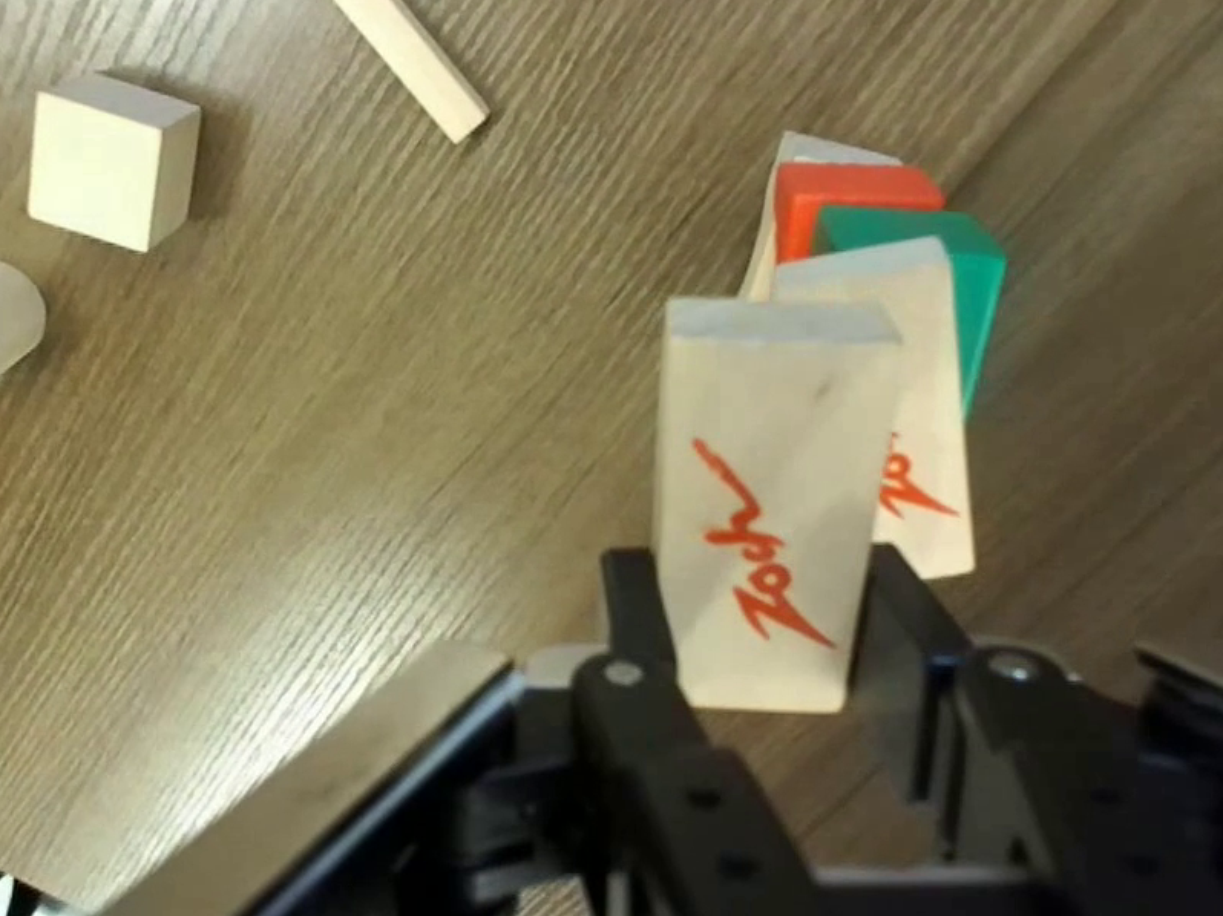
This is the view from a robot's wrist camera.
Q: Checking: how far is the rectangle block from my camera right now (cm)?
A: about 15.1 centimeters
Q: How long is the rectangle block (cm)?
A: about 6.1 centimeters
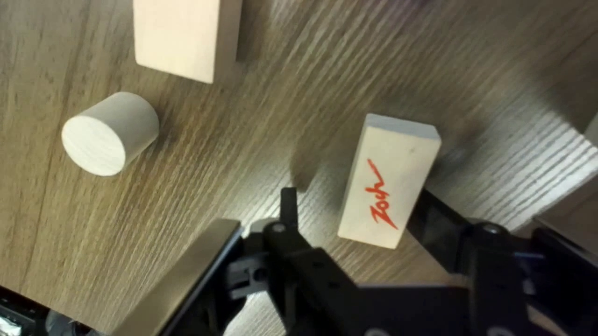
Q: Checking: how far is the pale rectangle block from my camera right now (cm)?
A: about 13.6 centimeters
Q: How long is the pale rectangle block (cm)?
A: about 5.6 centimeters
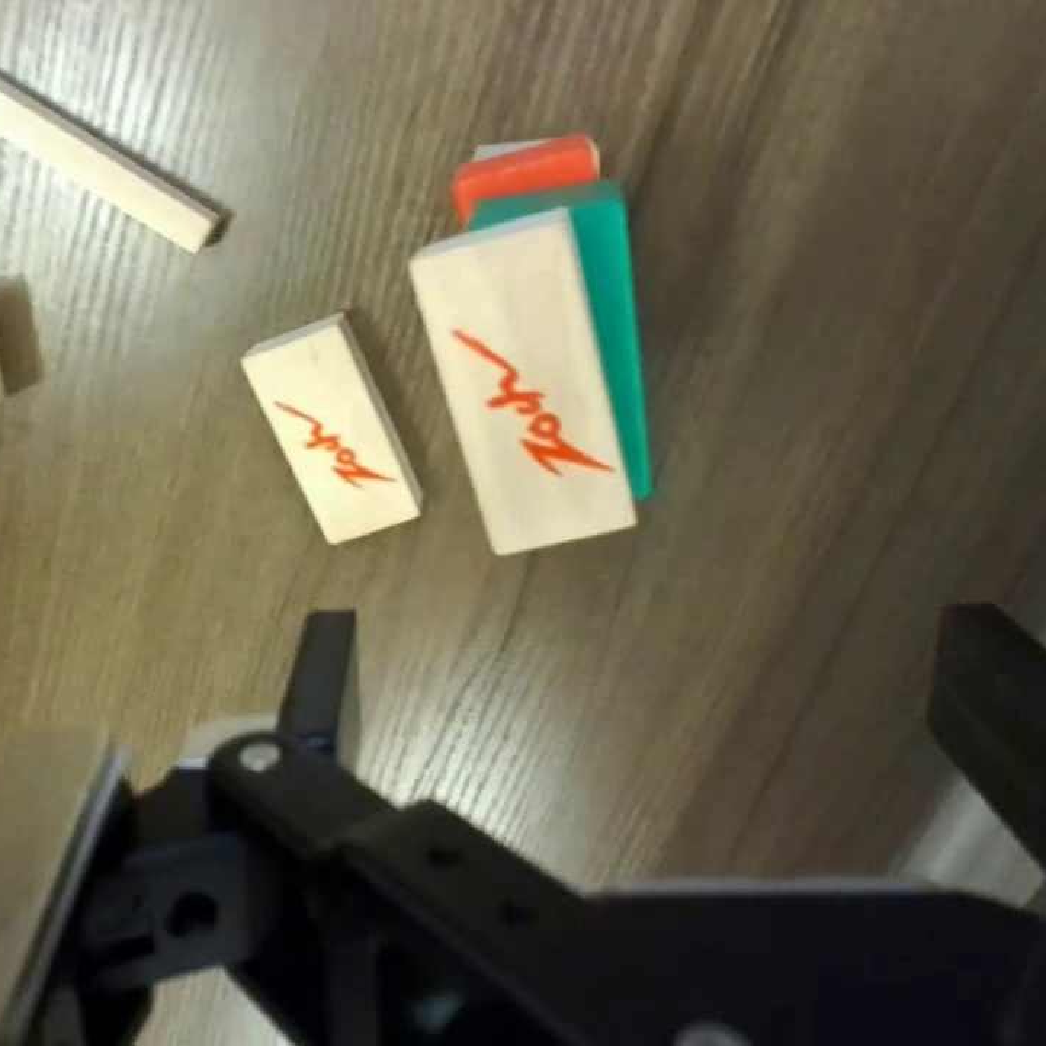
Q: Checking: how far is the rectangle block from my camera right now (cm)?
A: about 29.2 centimeters
